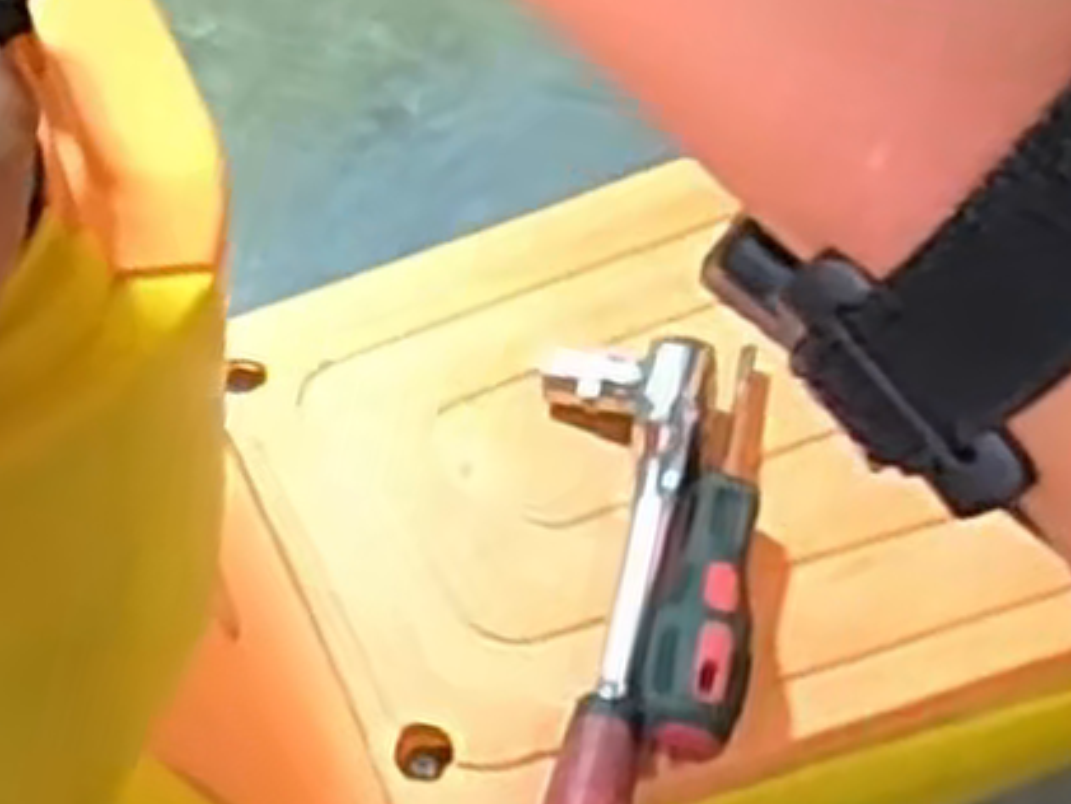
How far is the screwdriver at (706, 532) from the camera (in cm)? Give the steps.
Edges: (746, 352), (693, 762)
True size across the line of sight ≈ 14.4 cm
Apparent size = √((746 - 693)² + (762 - 352)²) = 413 px
Focal length ≈ 1960 px
Distance from the camera = focal length × true size / apparent size = 1960 × 14.4 / 413 = 68.3 cm
